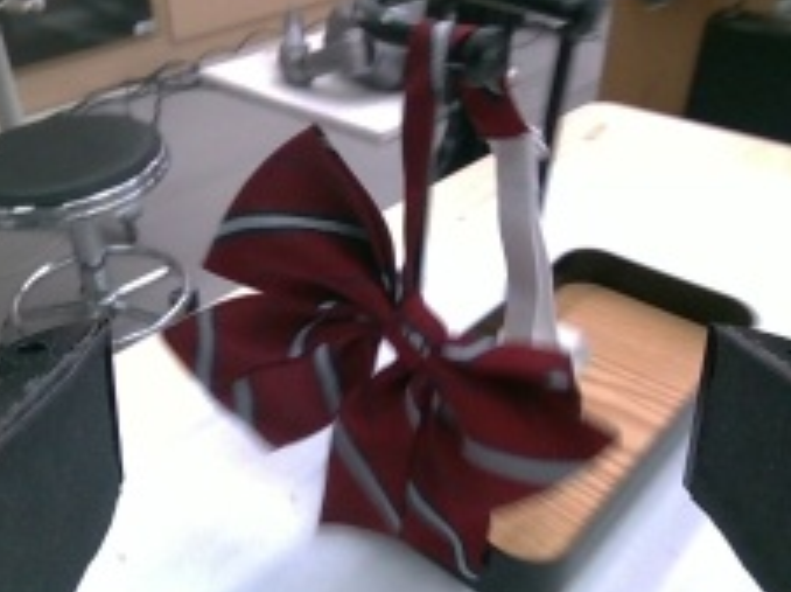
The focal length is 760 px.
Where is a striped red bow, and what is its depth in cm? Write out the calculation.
Position in the image: (467, 432)
Edge pixels: (271, 155), (555, 478)
Size in the image = sqrt((555 - 271)^2 + (478 - 155)^2) = 430 px
Actual size ≈ 12.7 cm
Depth = focal length * actual size / size in the image = 760 * 12.7 / 430 = 22.4 cm
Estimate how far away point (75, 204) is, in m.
1.074
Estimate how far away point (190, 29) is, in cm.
275.5
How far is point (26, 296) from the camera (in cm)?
154.2
